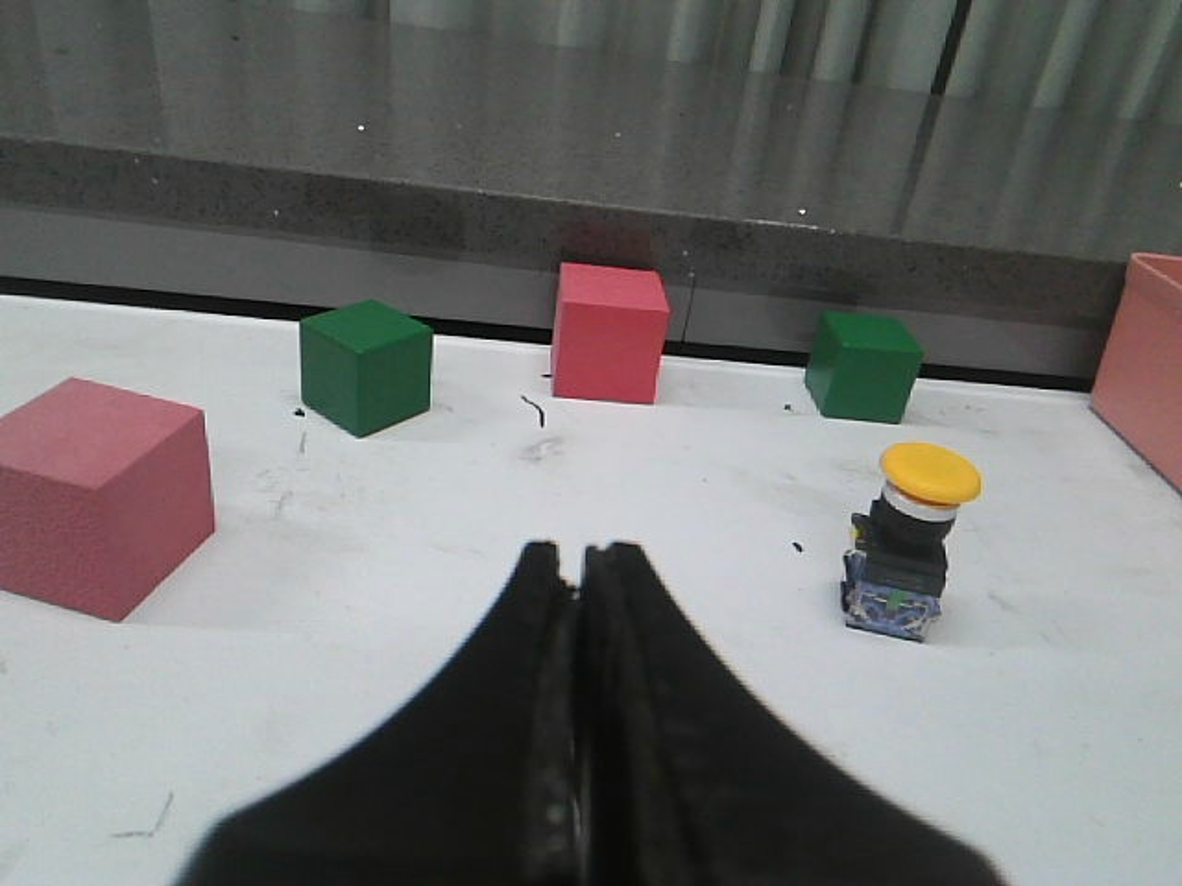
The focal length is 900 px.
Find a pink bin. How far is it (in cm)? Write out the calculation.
Location: (1138, 379)
Endpoints: (1136, 253), (1136, 449)
Size in pixels = 449 - 253 = 196 px
Real size: about 11.7 cm
Distance from the camera = focal length * real size / size in pixels = 900 * 11.7 / 196 = 53.7 cm
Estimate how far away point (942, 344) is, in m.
0.60
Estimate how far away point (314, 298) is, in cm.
56.6
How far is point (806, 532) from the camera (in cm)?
43.4
